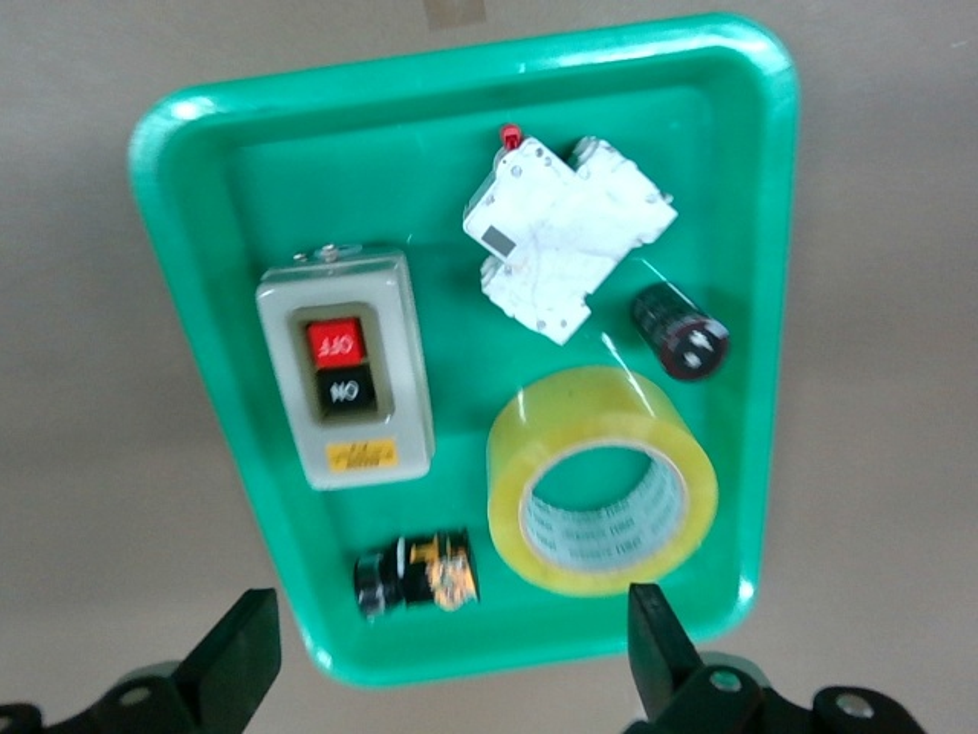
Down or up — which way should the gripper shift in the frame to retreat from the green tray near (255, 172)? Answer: down
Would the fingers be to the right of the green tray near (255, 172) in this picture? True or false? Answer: true
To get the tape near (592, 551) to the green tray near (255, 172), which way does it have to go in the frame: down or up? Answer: up
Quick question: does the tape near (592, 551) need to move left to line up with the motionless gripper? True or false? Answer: true
